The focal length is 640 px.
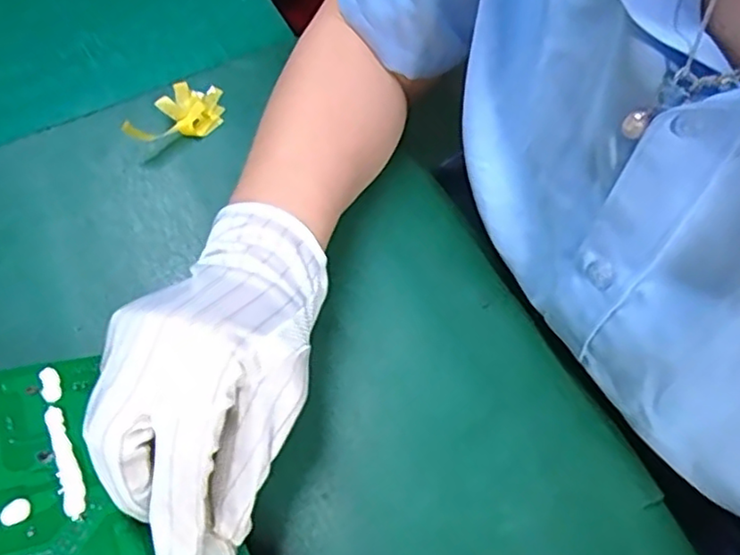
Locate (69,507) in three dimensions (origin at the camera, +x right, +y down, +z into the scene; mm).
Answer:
(-120, 91, 249)

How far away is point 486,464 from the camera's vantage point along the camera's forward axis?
33.7cm

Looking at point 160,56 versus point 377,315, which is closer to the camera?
point 377,315

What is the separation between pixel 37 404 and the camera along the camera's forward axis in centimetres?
28.3

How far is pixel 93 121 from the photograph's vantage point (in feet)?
1.42

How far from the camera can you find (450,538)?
323 mm

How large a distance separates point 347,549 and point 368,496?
0.03 m

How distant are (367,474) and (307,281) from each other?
10.9 centimetres

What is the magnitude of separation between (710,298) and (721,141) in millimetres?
61

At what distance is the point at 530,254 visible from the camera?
1.163 ft

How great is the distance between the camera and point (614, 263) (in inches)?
11.59

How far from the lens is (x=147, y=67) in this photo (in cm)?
45.7

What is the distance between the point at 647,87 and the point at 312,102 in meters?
0.19

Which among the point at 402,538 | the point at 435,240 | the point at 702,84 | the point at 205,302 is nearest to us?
the point at 702,84

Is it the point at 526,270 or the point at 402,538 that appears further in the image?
the point at 526,270

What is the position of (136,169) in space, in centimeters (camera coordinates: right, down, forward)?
(-15.7, -7.3, 41.3)

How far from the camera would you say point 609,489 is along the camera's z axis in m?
0.34

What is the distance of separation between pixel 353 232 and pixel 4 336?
211 millimetres

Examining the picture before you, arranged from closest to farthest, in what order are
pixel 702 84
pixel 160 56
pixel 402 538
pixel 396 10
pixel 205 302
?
pixel 702 84
pixel 205 302
pixel 402 538
pixel 396 10
pixel 160 56

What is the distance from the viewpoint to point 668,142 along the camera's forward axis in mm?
241

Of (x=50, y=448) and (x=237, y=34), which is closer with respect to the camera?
(x=50, y=448)

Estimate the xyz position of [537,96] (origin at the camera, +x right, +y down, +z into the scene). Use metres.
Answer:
(0.078, -0.086, 0.311)

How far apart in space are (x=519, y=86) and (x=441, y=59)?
0.08 m
